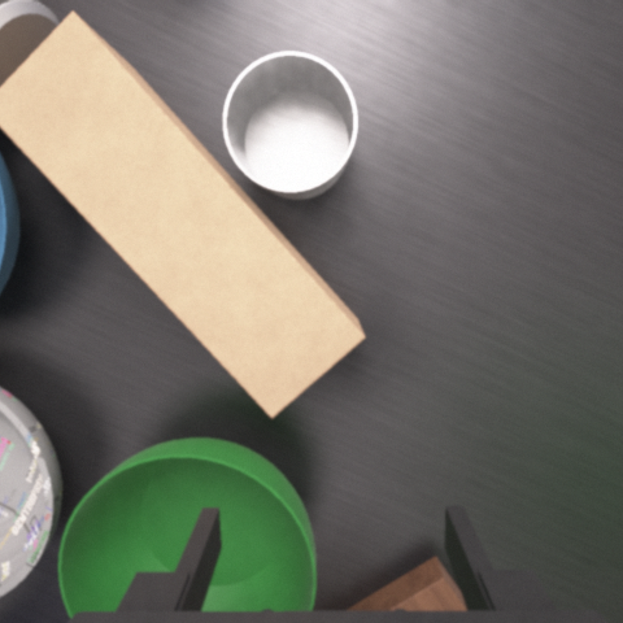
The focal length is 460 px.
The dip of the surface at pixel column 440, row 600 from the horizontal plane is 0°.
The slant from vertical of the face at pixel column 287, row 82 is 3°.
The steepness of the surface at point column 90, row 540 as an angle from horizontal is 76°.
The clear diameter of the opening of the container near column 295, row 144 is 65mm.
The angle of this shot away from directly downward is 8°.
